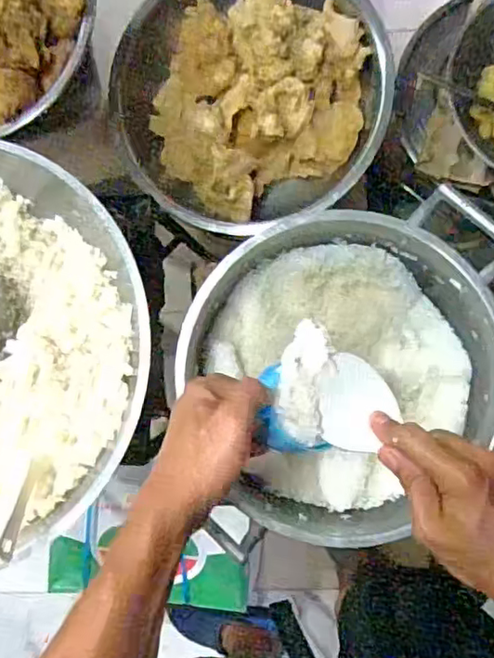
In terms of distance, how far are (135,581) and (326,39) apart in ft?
2.723

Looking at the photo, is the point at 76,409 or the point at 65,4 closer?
the point at 76,409

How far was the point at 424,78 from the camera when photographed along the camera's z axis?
3.193ft

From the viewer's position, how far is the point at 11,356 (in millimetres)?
671

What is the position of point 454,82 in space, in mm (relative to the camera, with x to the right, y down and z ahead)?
(319, -380, 930)

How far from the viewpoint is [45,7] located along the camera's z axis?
2.540ft

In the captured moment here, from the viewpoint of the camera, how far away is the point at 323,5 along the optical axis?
92.7 centimetres

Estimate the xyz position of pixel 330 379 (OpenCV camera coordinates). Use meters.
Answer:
(0.065, 0.039, 0.474)

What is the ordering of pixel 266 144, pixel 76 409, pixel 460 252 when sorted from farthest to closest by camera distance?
pixel 266 144
pixel 76 409
pixel 460 252

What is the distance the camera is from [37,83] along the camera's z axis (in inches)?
30.47

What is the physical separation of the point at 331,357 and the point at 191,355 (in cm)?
16.9

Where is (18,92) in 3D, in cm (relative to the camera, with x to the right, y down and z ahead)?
(-29.4, -30.3, 76.8)

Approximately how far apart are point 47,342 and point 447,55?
0.751 meters

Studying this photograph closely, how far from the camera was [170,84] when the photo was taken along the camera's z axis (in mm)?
946

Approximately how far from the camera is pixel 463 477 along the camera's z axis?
40.3 centimetres

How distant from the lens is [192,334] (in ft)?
1.915

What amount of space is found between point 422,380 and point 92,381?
1.209 feet

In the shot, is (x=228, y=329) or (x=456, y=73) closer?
(x=228, y=329)

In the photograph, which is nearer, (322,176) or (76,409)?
(76,409)

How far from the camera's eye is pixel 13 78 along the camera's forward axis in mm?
762

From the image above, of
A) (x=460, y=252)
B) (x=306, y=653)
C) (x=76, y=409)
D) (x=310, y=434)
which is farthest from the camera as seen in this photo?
(x=306, y=653)

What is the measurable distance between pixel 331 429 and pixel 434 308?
0.286m

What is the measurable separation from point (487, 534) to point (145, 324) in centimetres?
37.0
